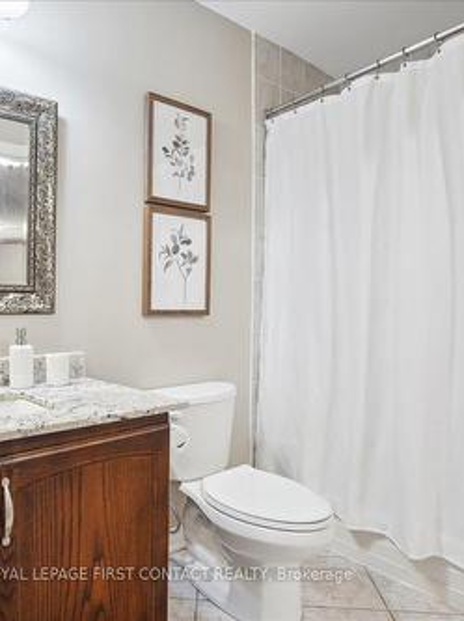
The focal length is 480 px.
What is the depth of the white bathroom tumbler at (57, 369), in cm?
154.3
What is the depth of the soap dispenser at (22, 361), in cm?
146.6
